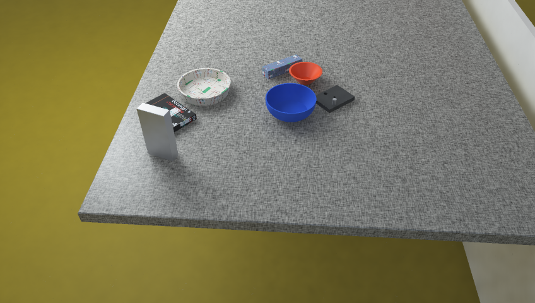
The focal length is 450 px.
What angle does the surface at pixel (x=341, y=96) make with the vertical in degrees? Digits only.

90

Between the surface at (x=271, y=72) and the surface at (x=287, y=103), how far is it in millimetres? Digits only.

121

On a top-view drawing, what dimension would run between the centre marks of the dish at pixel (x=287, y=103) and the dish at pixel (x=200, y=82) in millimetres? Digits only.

233

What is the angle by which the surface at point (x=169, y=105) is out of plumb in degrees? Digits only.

90

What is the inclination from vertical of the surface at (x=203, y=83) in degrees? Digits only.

90

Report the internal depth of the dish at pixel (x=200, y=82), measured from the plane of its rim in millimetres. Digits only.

22

